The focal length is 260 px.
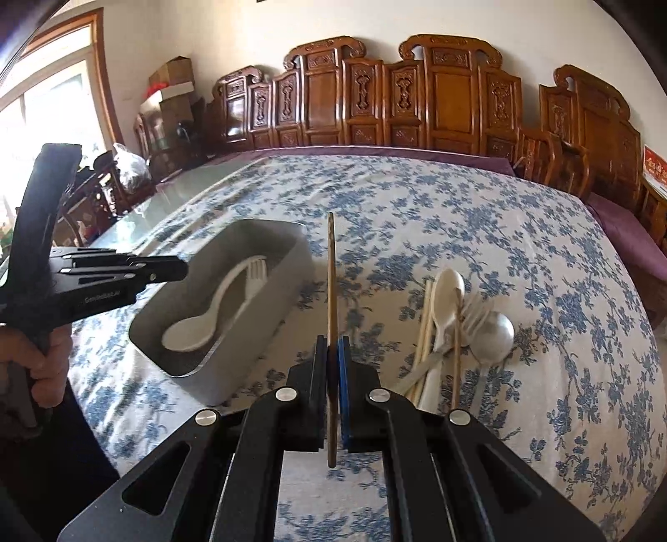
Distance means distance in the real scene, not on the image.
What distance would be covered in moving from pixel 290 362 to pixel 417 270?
172 millimetres

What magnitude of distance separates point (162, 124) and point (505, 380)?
2.234 m

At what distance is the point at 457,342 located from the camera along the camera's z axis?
19.7 centimetres

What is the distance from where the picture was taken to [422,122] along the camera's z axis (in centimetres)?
102.3

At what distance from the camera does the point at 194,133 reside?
150.0 cm

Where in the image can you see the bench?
(618,226)

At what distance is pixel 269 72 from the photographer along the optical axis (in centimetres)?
122.8

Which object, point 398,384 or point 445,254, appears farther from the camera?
point 445,254

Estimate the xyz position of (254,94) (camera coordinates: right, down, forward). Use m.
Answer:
(-0.523, -1.257, 1.332)

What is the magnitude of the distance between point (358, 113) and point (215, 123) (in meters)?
1.184

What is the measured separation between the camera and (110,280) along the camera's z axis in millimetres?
108

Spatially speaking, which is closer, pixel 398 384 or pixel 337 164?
pixel 398 384

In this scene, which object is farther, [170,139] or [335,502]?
[170,139]

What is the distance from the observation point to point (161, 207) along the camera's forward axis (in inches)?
24.58

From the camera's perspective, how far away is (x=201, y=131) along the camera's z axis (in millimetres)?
1622

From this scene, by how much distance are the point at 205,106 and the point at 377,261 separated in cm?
213.9

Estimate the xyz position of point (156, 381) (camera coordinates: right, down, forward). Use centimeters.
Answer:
(-18.2, 10.4, 20.7)

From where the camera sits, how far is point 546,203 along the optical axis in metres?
0.387

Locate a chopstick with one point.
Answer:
(332, 275)
